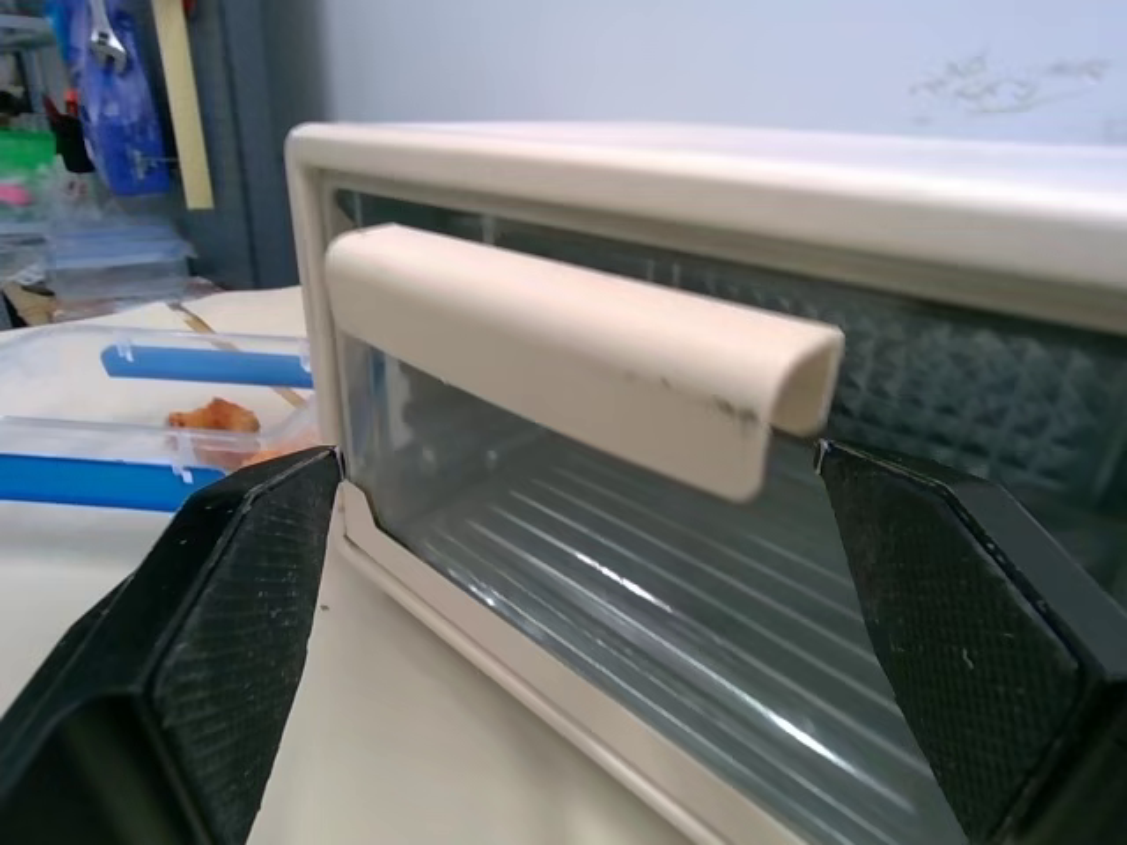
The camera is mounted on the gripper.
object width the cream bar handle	3.5 centimetres.
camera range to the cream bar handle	13.4 centimetres.
